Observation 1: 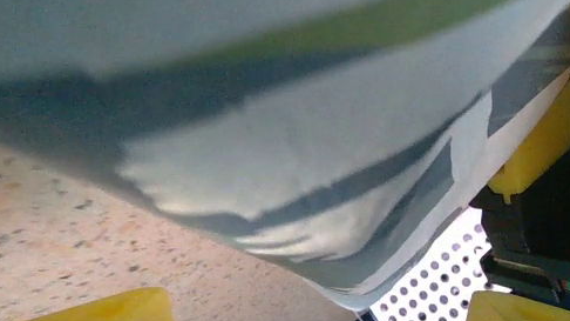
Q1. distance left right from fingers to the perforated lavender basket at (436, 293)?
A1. 11.7 cm to the right

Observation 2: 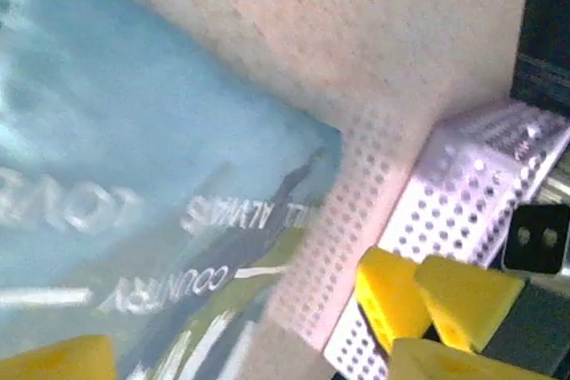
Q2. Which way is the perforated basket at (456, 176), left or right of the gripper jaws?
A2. right

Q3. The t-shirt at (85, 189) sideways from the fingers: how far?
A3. 4.3 cm to the left

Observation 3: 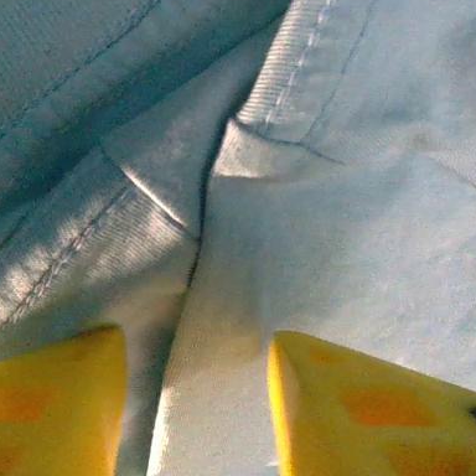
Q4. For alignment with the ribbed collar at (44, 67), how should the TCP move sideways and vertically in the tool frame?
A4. 2.4 cm to the left, then 5.4 cm up

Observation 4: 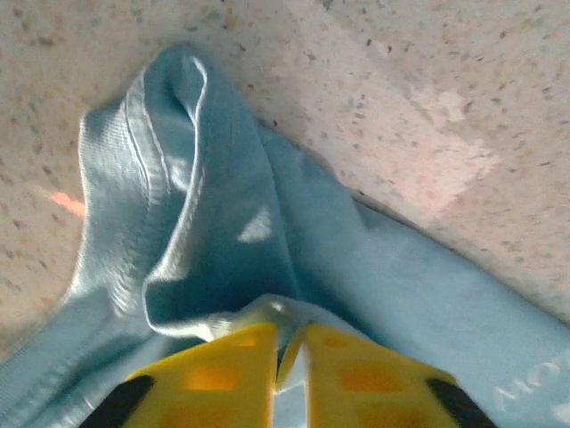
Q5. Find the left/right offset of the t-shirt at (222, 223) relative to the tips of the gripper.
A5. 2.2 cm to the left

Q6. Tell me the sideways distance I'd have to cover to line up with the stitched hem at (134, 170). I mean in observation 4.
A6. 5.0 cm to the left

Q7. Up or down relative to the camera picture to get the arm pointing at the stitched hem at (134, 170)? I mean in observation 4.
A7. up

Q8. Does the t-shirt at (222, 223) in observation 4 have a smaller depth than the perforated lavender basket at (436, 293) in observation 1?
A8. yes

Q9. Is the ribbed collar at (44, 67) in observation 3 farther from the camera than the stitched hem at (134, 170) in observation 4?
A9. no

